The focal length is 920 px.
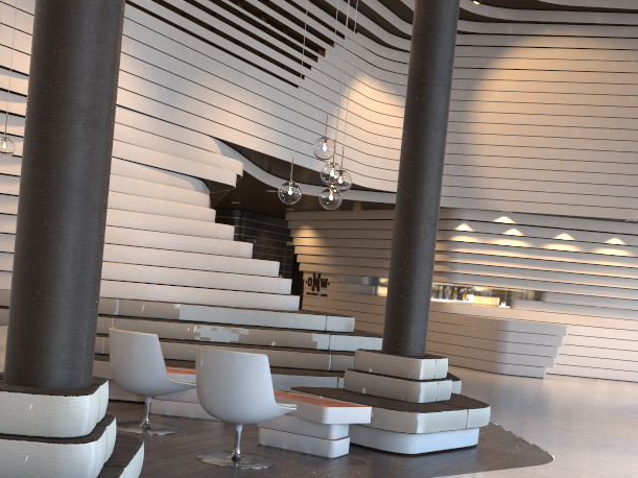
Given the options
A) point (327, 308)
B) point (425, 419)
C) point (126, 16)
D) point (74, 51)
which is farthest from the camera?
point (327, 308)

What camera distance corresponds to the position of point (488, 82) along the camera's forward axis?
15.7 m

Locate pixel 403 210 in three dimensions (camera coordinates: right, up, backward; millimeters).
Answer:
(708, 237, -7812)

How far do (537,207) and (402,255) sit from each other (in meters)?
8.12

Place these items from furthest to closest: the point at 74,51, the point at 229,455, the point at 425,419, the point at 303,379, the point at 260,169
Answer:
the point at 260,169
the point at 303,379
the point at 425,419
the point at 229,455
the point at 74,51

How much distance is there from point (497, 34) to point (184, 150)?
7114 millimetres

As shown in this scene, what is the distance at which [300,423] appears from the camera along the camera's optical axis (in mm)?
6703

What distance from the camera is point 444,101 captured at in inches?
309

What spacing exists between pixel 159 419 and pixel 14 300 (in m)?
3.91

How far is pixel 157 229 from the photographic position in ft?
31.6

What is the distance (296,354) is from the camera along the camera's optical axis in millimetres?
9028

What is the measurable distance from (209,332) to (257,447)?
2.50 metres

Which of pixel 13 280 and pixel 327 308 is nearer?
pixel 13 280

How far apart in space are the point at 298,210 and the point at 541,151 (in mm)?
5811

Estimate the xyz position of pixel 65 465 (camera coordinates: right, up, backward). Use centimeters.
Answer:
(-100, -89, -354)

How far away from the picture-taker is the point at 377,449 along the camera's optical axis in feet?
23.2

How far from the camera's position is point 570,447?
815 cm

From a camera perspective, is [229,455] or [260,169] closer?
[229,455]

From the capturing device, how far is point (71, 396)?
3.62m

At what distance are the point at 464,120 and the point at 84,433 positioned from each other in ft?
42.0

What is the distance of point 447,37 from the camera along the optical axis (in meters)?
7.86

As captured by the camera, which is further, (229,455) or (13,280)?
(229,455)

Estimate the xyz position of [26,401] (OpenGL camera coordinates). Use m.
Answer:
(-1.16, -0.64, -3.57)
